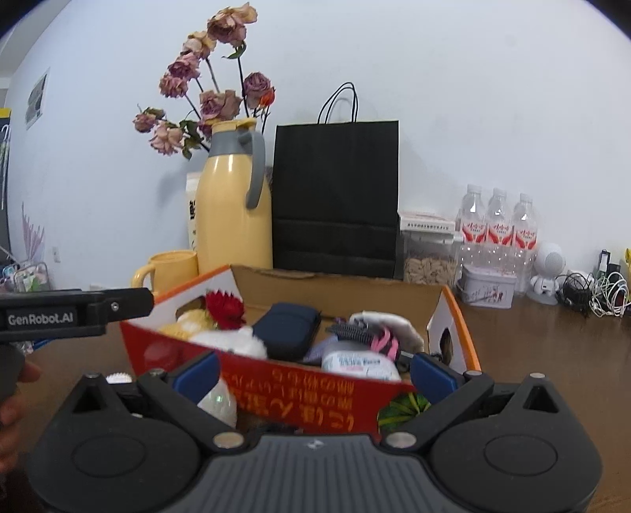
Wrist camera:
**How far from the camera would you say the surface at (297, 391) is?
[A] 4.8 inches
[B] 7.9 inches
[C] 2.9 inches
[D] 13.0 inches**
[B] 7.9 inches

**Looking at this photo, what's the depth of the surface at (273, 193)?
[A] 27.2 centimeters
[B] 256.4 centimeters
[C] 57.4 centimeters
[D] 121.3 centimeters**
[C] 57.4 centimeters

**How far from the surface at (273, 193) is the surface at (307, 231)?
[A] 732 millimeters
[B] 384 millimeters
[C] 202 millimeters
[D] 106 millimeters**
[D] 106 millimeters

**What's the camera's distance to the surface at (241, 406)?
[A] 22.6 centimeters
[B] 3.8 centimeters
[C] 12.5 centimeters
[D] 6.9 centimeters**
[A] 22.6 centimeters

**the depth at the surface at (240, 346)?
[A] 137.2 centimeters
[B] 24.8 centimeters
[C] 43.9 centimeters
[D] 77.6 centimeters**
[B] 24.8 centimeters

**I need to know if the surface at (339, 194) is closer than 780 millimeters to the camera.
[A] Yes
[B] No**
[A] Yes

